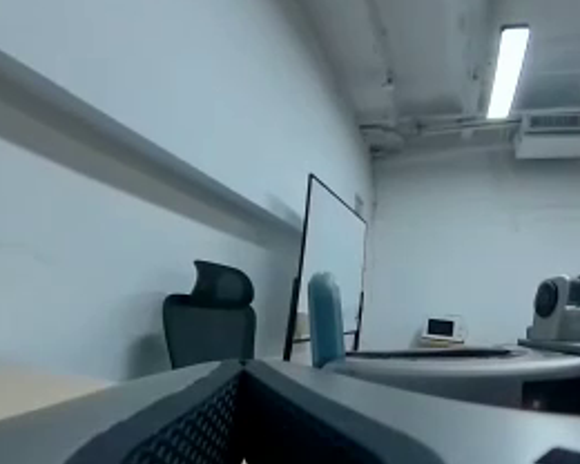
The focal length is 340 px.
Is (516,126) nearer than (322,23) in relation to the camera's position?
No

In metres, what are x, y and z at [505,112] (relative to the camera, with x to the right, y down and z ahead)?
(2.071, -1.070, 2.846)

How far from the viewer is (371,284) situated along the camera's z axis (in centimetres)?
419.1

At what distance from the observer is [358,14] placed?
2.311m

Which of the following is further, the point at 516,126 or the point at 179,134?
the point at 516,126

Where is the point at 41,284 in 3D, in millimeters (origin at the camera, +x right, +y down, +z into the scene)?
(-714, 172, 825)

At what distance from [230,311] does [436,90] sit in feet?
10.789

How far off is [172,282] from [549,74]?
160.85 inches

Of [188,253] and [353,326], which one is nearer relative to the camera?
[188,253]

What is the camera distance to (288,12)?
79.44 inches

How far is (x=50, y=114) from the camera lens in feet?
2.613

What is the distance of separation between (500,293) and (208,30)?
414.9 cm

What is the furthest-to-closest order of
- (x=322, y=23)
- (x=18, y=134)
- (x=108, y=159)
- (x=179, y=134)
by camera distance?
(x=322, y=23) > (x=179, y=134) > (x=108, y=159) > (x=18, y=134)

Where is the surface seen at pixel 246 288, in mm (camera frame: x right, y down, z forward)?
(-180, 243, 1412)

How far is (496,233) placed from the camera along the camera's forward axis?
3.936 m

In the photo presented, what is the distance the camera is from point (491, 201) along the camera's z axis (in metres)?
4.021

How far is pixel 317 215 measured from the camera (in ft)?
6.216

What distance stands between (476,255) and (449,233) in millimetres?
421

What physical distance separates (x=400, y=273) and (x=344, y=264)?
6.907ft

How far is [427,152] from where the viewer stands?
171.99 inches

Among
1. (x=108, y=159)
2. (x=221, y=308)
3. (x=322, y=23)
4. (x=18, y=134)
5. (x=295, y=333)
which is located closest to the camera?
(x=18, y=134)

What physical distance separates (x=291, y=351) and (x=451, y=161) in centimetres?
371.3

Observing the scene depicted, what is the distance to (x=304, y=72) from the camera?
224.8cm
